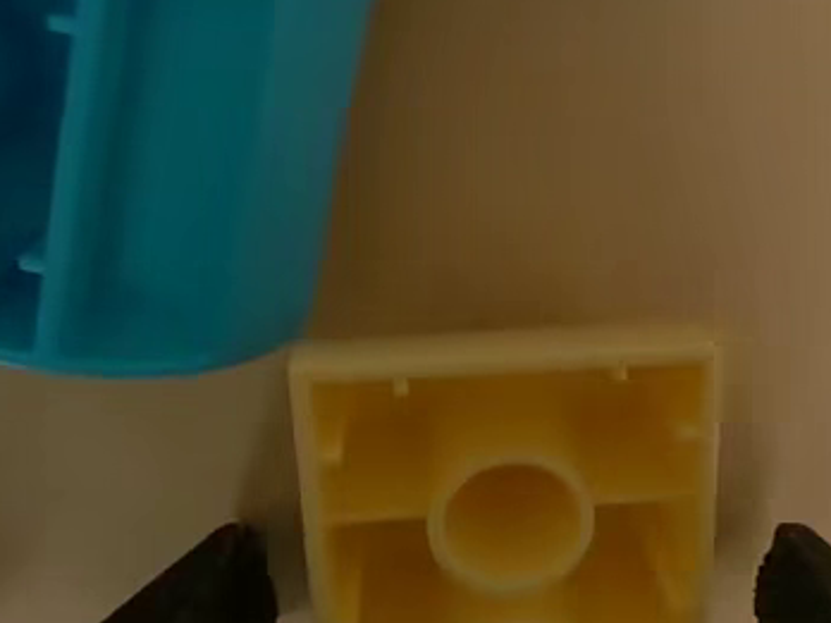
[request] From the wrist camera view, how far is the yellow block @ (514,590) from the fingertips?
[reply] It's 2.0 centimeters.
